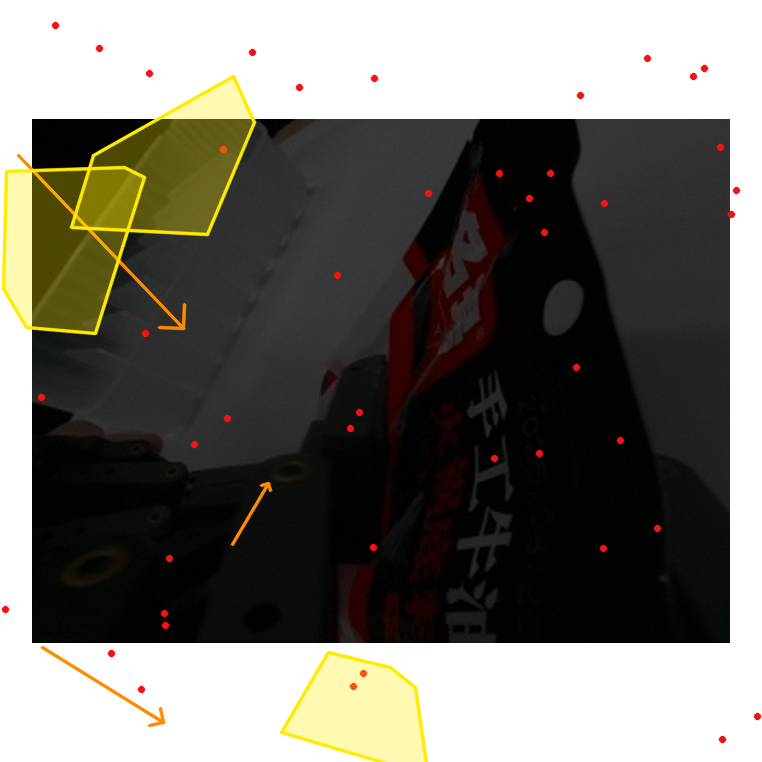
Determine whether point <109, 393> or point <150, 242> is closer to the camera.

point <109, 393>

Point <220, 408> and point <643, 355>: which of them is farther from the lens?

point <220, 408>

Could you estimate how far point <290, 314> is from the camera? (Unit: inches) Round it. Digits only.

11

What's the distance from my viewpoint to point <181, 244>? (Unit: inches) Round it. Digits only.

16

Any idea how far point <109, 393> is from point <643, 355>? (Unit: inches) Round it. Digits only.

11

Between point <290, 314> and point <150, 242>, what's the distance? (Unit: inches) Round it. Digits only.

8

